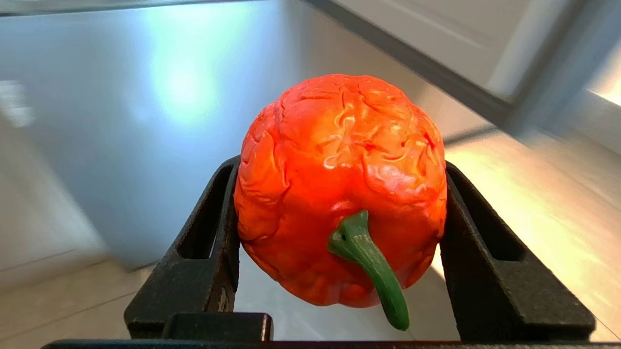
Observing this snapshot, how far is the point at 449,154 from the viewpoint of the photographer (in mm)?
1526

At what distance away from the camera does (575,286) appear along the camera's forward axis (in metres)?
1.069

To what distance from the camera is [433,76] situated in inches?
14.95

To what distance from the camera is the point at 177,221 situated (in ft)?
3.058

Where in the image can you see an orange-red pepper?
(339,189)
